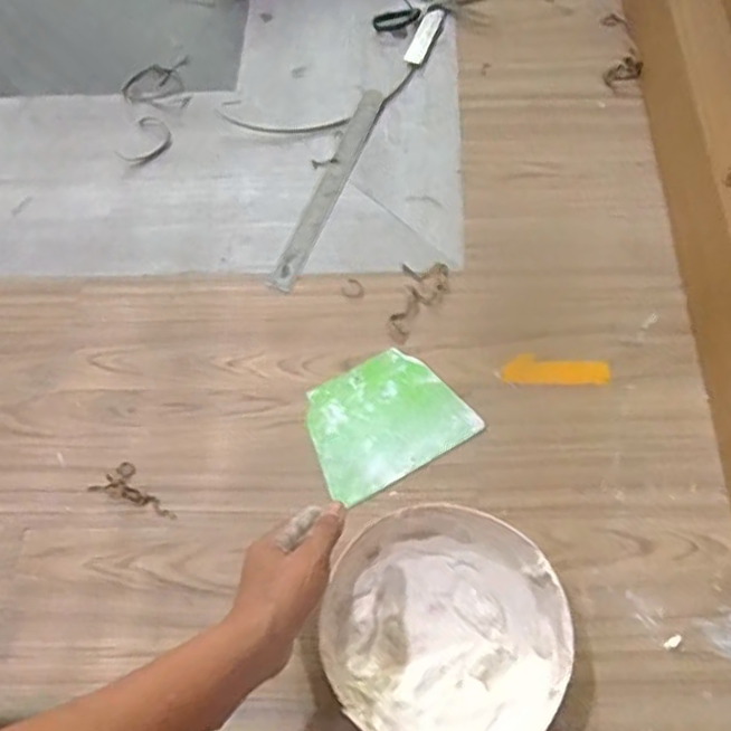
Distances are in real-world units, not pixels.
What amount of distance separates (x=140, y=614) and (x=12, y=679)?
12.2cm

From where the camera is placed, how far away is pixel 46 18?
1050 millimetres

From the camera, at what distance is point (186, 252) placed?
0.857m

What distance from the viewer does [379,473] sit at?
72.3 centimetres

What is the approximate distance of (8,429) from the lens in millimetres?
754

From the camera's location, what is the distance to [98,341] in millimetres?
813

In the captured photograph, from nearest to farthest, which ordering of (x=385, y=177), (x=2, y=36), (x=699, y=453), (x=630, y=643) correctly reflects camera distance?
(x=630, y=643), (x=699, y=453), (x=385, y=177), (x=2, y=36)

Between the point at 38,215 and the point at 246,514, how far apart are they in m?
0.493

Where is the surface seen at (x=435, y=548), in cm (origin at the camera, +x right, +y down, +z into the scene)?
(6.6, 17.3, 68.5)

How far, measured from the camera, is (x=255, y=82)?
0.978 m

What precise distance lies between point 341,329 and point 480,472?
0.711ft

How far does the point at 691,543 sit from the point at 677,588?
0.147 feet

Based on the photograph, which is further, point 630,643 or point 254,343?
point 254,343

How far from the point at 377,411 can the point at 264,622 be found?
300 millimetres

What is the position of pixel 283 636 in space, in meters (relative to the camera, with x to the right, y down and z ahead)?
(-0.056, 0.185, 0.494)

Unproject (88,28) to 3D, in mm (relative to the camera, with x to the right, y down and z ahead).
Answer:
(-413, -504, 1080)

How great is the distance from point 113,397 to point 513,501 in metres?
0.434

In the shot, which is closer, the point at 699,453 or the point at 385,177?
the point at 699,453

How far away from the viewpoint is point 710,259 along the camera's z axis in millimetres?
735

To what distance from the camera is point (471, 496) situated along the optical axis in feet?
2.336

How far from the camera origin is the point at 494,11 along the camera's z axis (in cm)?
101.4

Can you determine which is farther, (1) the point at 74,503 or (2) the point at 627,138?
(2) the point at 627,138

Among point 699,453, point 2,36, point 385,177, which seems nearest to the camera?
point 699,453
